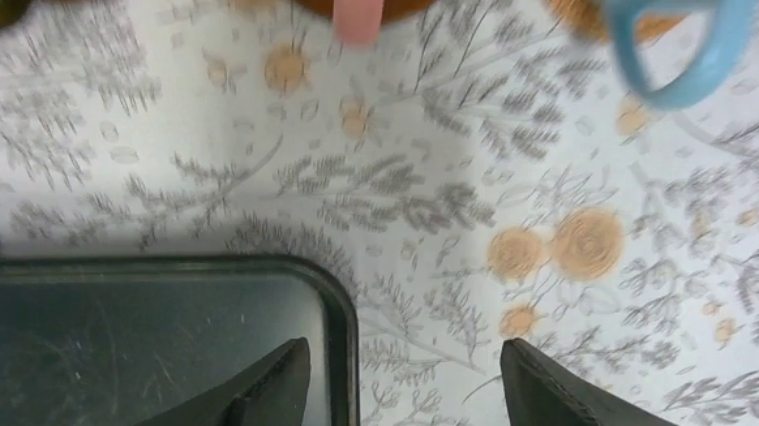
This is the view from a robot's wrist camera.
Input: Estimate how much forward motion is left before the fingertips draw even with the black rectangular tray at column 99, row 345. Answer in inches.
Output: ~2.3 inches
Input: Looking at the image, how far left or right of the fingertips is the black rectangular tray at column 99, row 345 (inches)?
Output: left: 6.1 inches
